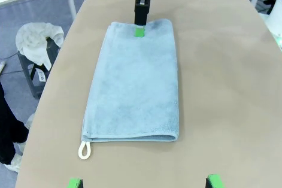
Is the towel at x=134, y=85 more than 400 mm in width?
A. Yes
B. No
B
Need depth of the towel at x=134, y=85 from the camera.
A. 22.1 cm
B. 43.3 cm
B
